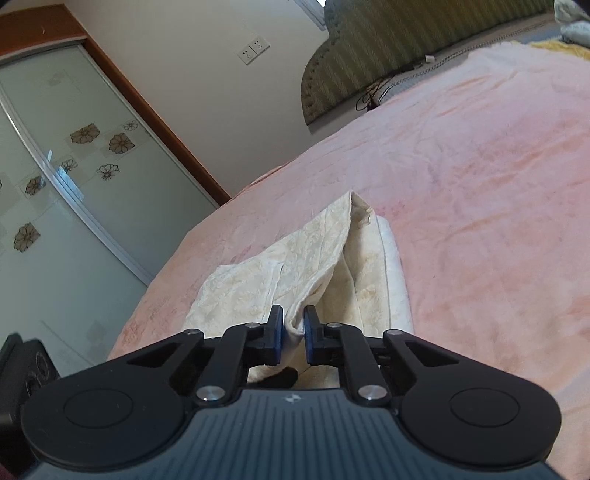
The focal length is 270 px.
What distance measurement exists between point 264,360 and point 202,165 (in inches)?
74.30

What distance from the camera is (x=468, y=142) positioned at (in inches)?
12.38

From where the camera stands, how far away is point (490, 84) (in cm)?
37.7

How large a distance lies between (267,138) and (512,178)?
5.019 feet

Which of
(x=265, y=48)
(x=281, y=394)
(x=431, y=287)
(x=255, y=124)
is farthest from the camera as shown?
(x=255, y=124)

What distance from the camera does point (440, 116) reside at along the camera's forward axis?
0.424m

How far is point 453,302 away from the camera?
18.9 cm

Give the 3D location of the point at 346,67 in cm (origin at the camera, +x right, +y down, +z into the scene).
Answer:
(26.4, -94.7, 118.9)

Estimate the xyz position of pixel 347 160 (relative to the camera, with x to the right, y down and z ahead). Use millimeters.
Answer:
(111, -190, 555)

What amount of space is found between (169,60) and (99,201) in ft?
3.276

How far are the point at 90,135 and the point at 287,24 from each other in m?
1.254

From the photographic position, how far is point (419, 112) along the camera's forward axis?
495mm

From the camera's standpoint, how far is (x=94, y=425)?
1.49 inches

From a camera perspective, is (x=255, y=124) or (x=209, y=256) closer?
(x=209, y=256)

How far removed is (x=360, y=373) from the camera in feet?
0.216

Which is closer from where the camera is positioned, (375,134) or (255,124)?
(375,134)

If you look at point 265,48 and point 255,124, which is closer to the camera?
point 265,48

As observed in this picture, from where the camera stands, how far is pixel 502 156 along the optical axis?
24.9cm

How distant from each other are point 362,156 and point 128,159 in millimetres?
1425

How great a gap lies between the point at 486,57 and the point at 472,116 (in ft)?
1.283

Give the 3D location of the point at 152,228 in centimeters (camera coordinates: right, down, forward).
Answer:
(-75.8, -11.4, 133.0)

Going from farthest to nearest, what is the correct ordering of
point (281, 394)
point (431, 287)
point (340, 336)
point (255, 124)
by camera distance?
point (255, 124) > point (431, 287) > point (340, 336) > point (281, 394)

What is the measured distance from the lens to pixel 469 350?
153 millimetres
